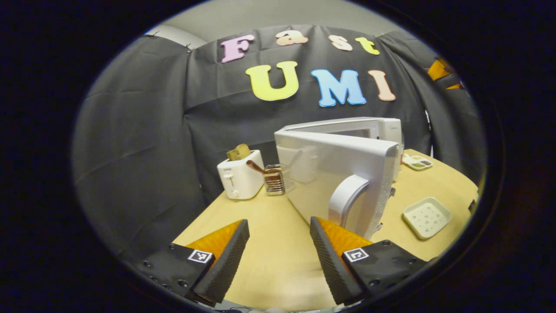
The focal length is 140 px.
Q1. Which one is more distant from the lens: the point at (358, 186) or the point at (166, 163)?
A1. The point at (166, 163).

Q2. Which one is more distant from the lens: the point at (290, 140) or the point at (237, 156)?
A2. The point at (237, 156).

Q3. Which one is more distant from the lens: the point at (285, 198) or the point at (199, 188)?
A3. The point at (199, 188).

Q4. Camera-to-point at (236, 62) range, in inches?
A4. 29.7 in.

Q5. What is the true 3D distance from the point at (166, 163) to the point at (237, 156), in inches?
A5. 19.2 in.

